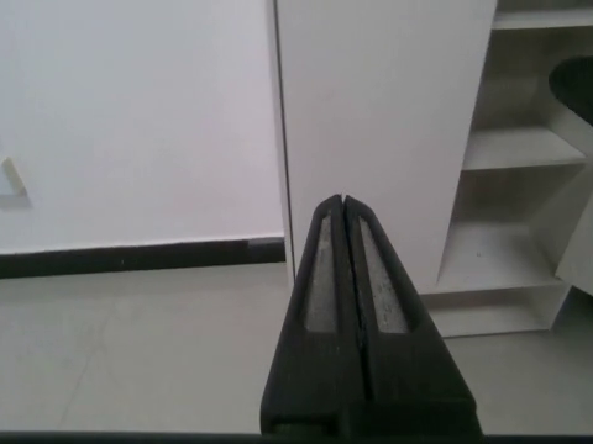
farther item, the floor at (101, 358) vs point (42, 263)	point (42, 263)
farther item, point (96, 364) vs point (241, 247)	point (241, 247)
farther item, point (197, 320) vs point (344, 48)	point (197, 320)
farther item, point (199, 354) vs point (172, 243)	point (172, 243)
point (96, 364) to point (42, 263) dist	9 inches
